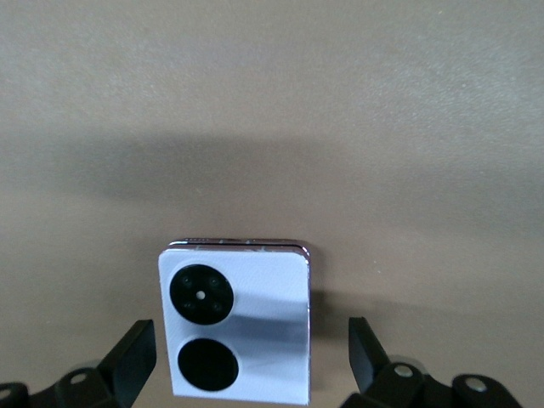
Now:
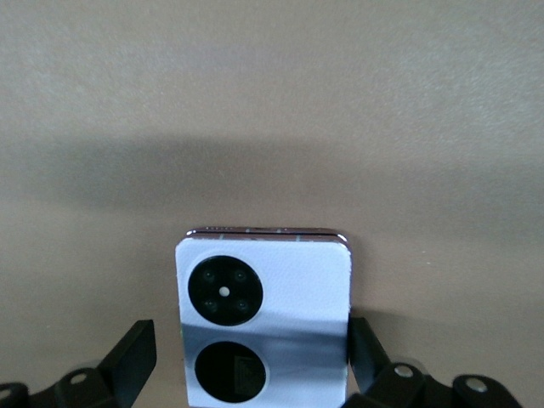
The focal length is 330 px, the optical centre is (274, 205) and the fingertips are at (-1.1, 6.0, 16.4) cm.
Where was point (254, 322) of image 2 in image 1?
[227, 321]
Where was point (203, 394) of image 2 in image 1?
[185, 385]
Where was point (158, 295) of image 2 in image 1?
[151, 290]
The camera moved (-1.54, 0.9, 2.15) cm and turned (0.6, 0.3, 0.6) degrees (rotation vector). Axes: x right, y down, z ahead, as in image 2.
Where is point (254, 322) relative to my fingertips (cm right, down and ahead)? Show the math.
Match in image 1: (227, 321)
Lens distortion: small
Without the rotation = (227, 321) rotated by (-0.6, -0.3, -0.6) degrees = (226, 325)
Disparity in x = 226 - 254 = -28 px
Pixels from centre = 226 - 274 = -48 px
Depth = (focal length × move right - pixels from centre × move ahead) / disparity = (330 × (-1.54) - (-48) × 2.15) / (-28) = (-508.2 - (-103.2)) / (-28) = -405 / (-28) = 14.5 cm
Right of the camera = (x - centre x) × depth / focal length = (254 - 274) × 14.5 / 330 = -0.9 cm
Down from the camera = (y - centre y) × depth / focal length = (322 - 205) × 14.5 / 330 = 5.1 cm
From the fingertips = (right, down, depth) - fingertips = (-0.9, 5.1, 14.5) - (-1.1, 6.0, 16.4) = (0.2, -0.9, -1.9) cm
Would closing now pinch that exact spot? maybe
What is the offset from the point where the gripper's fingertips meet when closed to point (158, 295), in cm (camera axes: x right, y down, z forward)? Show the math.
Match in image 1: (151, 290)
Lens distortion: small, but the point shifts too little to triangulate reliably
Depth ≈ 15.8 cm
Right of the camera = (x - centre x) × depth / focal length = (158 - 274) × 15.8 / 330 = -5.6 cm
Down from the camera = (y - centre y) × depth / focal length = (295 - 205) × 15.8 / 330 = 4.3 cm
From the fingertips = (right, down, depth) - fingertips = (-5.6, 4.3, 15.8) - (-1.1, 6.0, 16.4) = (-4.5, -1.7, -0.6) cm
Would closing now pinch that exact spot? maybe
